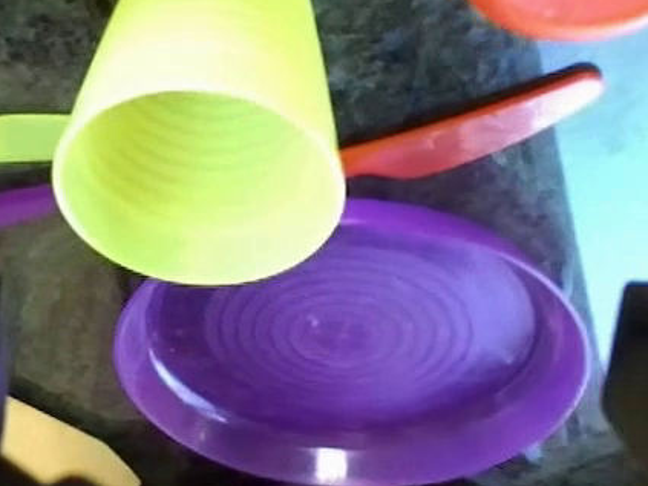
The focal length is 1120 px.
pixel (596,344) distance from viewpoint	49.0 cm.
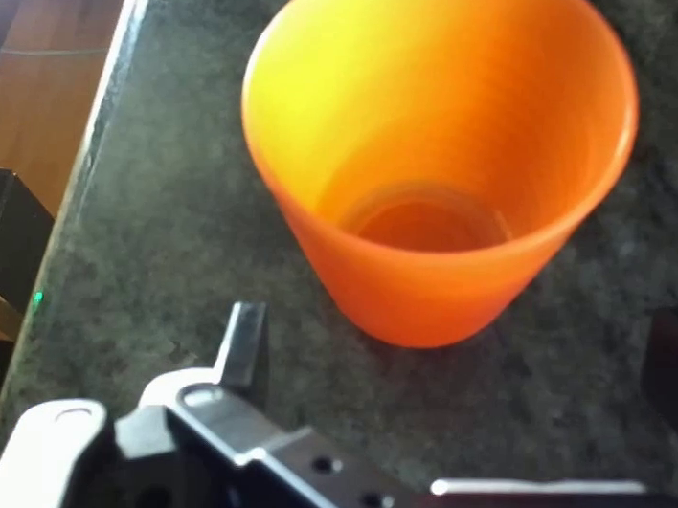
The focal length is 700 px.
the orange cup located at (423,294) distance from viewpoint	14.1 cm.
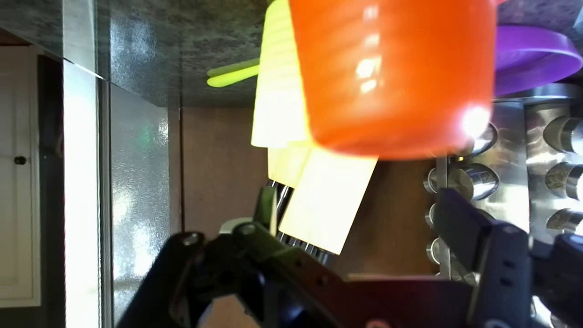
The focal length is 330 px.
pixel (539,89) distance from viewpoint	37.7 cm.
